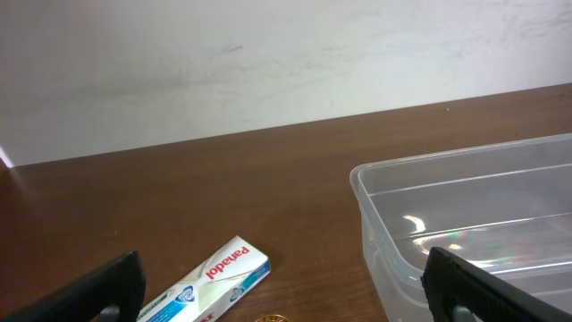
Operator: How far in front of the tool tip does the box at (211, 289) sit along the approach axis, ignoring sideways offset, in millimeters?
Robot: 109 mm
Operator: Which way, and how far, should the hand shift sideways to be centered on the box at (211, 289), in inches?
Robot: 2.6 in to the left
